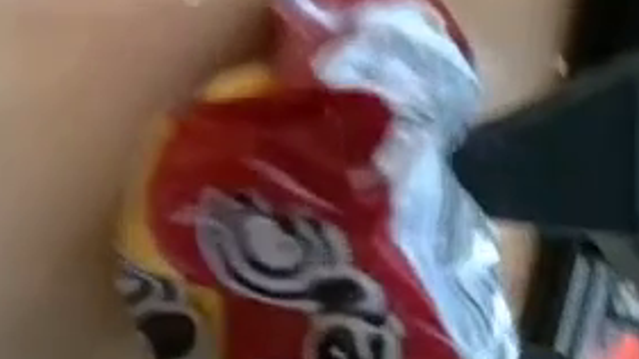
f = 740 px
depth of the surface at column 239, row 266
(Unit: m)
0.083 m
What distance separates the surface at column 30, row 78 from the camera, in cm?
7.6 cm
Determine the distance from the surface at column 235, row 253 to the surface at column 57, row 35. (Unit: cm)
3.0 cm
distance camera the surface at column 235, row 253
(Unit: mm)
84 mm
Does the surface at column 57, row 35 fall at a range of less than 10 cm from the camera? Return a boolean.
true
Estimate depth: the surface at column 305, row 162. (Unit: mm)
83 mm
